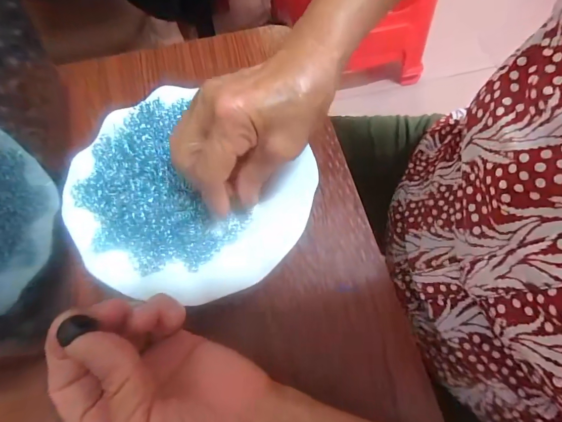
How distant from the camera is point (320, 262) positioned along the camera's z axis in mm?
280

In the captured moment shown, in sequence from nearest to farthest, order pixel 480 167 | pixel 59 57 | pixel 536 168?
pixel 536 168 < pixel 480 167 < pixel 59 57

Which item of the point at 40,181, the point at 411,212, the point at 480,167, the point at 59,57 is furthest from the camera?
the point at 59,57

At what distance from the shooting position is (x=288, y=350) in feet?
0.830

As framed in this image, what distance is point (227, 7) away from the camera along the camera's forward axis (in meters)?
1.281

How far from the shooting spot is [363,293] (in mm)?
268

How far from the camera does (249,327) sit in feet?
0.856

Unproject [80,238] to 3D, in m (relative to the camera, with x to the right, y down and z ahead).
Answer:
(-0.147, 0.020, 0.260)

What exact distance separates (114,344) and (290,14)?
4.004ft

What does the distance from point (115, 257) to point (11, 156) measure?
4.64 inches

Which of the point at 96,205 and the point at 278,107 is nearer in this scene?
the point at 278,107

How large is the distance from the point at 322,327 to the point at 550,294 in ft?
0.461

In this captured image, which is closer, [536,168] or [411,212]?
[536,168]

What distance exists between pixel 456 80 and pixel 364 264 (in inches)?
37.58

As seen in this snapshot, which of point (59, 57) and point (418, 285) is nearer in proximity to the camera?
point (418, 285)

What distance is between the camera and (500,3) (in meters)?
0.888

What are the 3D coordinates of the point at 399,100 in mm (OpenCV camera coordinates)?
(345, -320, 1033)

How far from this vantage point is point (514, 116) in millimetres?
198

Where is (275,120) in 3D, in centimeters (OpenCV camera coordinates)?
(-0.3, -5.4, 21.1)

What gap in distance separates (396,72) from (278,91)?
0.900 m

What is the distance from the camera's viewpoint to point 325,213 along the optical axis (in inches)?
11.42

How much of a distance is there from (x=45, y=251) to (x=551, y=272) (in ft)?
1.032

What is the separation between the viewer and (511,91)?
20.3cm
